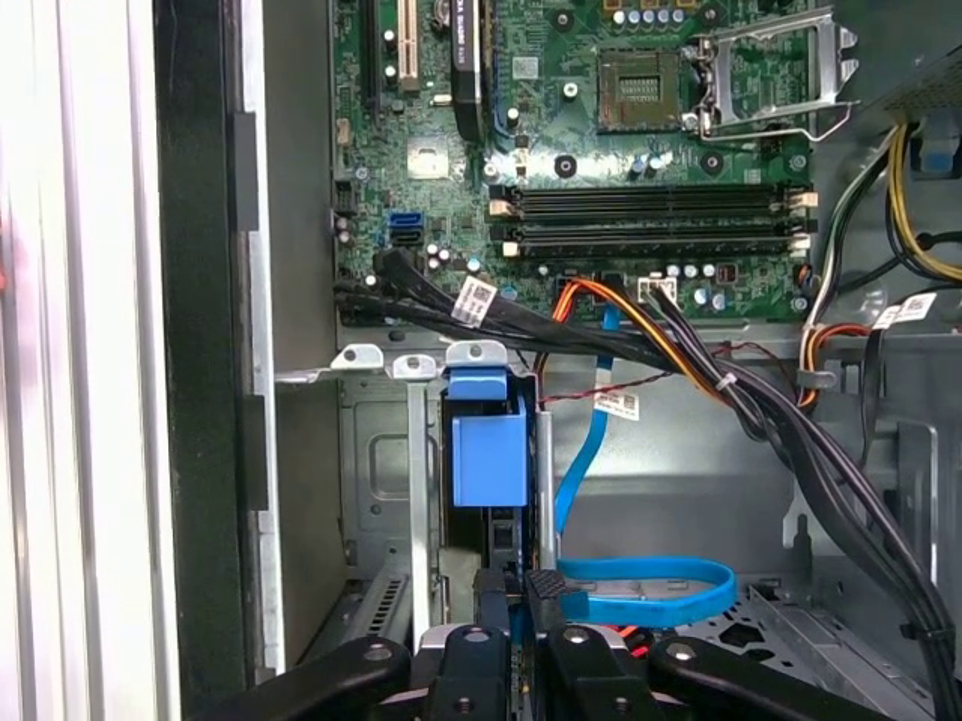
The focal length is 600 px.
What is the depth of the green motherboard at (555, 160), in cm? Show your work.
Actual size ≈ 24.3 cm
Edges: (335, 160), (807, 160)
Size in the image = 807 − 335 = 472 px
Depth = focal length × actual size ÷ size in the image = 600 × 24.3 ÷ 472 = 30.9 cm
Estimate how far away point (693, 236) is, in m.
0.298
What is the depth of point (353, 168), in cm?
31.0
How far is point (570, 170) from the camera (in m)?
0.307
